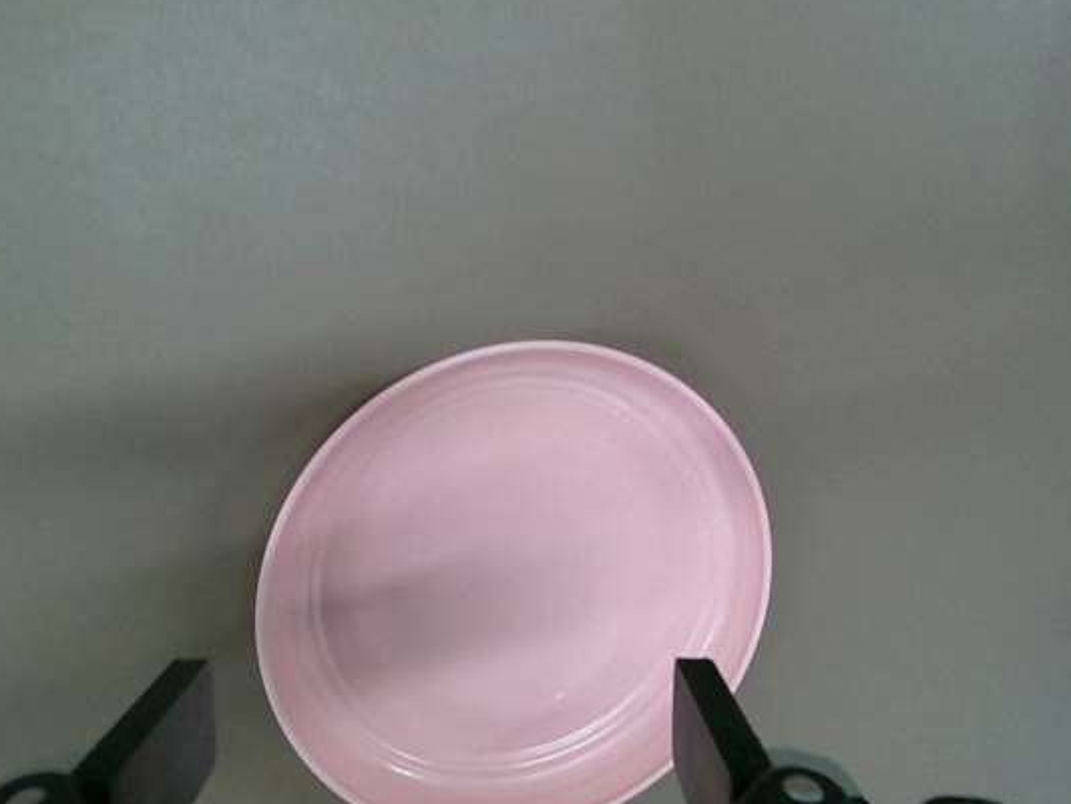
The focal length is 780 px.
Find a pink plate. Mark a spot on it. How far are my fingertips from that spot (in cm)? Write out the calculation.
Where the fingertips would meet: pixel (445, 677), depth ≈ 16.4 cm
Pink plate: pixel (531, 525), depth ≈ 30.7 cm
Forward = object depth − fingertip depth = 30.7 − 16.4 = 14.3 cm
Right of the fingertips ≈ 2.5 cm
Down from the fingertips ≈ -0.6 cm
Total distance = √(forward² + right² + down²) = √(14.3² + 2.5² + (-0.6)²) = 14.5 cm
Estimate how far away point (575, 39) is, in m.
0.278
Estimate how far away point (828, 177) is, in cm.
31.3
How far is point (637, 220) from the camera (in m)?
0.297
